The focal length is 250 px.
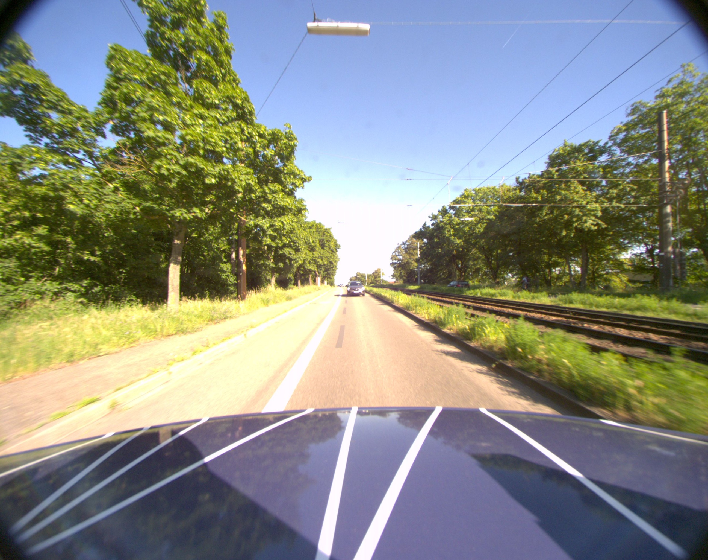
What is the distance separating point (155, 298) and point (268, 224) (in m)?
8.97

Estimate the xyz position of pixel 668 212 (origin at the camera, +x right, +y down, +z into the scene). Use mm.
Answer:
(18371, -4104, 14580)

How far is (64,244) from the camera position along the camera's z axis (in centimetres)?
954

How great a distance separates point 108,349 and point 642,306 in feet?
53.9

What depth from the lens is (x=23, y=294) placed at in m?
8.60

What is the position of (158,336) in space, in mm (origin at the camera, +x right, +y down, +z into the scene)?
(-5369, 1459, 6766)

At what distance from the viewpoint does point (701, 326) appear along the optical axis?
23.4ft

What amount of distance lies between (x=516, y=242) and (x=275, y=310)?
992 inches

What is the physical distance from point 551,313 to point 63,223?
851 inches

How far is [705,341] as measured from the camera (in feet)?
19.9

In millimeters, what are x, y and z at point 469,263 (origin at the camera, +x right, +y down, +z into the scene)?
(23311, -4011, 50920)

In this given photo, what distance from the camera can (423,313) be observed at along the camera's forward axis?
9554 millimetres

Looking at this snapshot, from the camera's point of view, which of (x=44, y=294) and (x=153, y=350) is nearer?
(x=153, y=350)

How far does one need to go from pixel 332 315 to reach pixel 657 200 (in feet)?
73.2

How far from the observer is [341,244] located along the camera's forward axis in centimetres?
4370

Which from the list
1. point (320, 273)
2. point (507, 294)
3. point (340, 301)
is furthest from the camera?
point (320, 273)

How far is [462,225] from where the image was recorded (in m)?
38.3

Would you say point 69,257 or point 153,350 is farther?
point 69,257

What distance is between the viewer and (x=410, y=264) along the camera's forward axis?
6375 centimetres

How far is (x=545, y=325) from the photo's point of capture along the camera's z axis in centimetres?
806

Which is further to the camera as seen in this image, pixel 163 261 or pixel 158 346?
pixel 163 261

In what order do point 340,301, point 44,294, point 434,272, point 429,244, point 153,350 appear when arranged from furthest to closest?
point 434,272, point 429,244, point 340,301, point 44,294, point 153,350

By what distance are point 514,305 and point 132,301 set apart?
19700 millimetres
